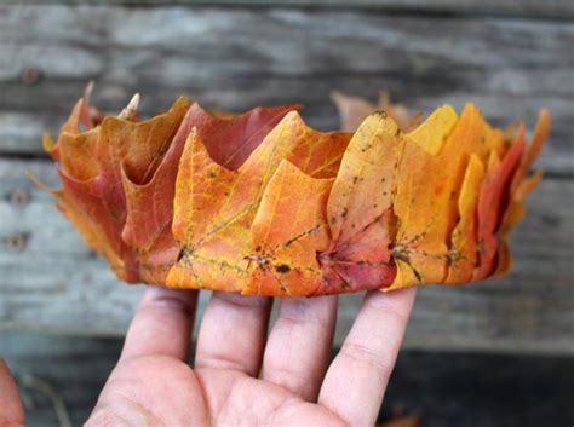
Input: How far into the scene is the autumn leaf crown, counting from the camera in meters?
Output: Approximately 0.310 m
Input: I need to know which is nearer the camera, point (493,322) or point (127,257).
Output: Point (127,257)
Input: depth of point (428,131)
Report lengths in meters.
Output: Approximately 0.322 m
